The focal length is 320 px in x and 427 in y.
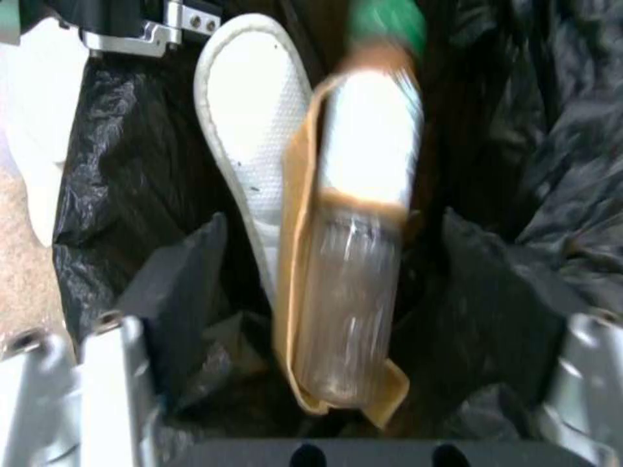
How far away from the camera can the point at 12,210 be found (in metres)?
0.610

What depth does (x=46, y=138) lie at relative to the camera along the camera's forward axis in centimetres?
58.9

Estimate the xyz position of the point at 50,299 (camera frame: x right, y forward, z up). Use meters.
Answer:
(-0.463, 0.546, -0.085)

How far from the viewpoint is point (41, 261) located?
573mm

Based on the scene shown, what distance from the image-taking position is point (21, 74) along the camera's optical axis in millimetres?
498

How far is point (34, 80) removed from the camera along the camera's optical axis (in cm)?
51.1

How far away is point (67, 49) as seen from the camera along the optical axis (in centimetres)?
49.7

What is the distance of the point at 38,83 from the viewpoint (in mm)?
517

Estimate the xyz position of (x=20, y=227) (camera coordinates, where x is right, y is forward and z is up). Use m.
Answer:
(-0.565, 0.598, 0.012)

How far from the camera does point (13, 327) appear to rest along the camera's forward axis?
52.7 cm

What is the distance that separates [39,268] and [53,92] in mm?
238

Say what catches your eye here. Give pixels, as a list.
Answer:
- white slipper (250, 130)
- cardboard scrap (296, 260)
